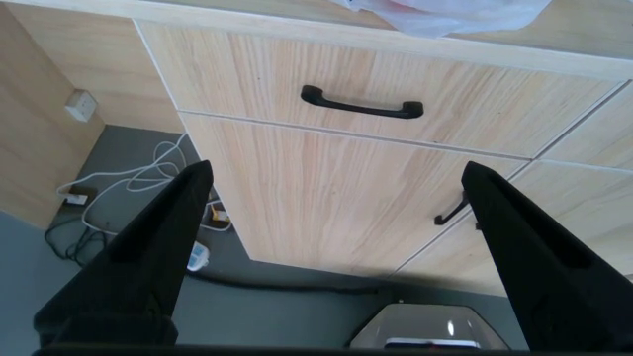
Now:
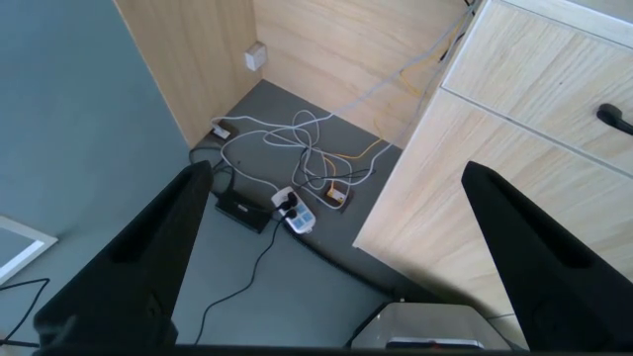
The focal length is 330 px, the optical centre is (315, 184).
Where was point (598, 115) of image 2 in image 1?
[303, 98]
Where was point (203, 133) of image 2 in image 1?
[54, 209]
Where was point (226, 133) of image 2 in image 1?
[83, 198]
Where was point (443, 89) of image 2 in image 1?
[181, 111]
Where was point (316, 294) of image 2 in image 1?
[230, 323]
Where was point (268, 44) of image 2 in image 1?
[89, 89]
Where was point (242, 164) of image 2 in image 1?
[112, 224]
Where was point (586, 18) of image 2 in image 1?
[220, 17]
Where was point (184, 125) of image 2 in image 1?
[20, 209]
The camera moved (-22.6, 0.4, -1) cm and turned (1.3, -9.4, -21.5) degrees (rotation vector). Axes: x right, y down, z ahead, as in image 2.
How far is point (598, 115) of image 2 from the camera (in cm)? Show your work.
Match in image 1: (303, 98)
Lens distortion: small
Without the rotation = (303, 98) rotated by (-1.3, 9.4, 21.5) degrees = (387, 116)
Parallax in x = 387 - 598 = -211 px
Pixels from centre = 387 - 315 = 72 px
Depth = (focal length * move right - pixels from centre * move ahead) / parallax = (330 * (-22.6) - 72 * (-1)) / (-211) = (-7458 - (-72)) / (-211) = -7386 / (-211) = 35.0 cm
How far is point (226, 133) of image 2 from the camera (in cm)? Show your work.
Match in image 1: (83, 198)
Lens distortion: small
Without the rotation = (83, 198) rotated by (-1.3, 9.4, 21.5) degrees = (164, 135)
Parallax in x = 164 - 226 = -62 px
Pixels from centre = 164 - 315 = -151 px
Depth = (focal length * move right - pixels from centre * move ahead) / parallax = (330 * (-22.6) - (-151) * (-1)) / (-62) = (-7458 - 151) / (-62) = -7609 / (-62) = 122.7 cm
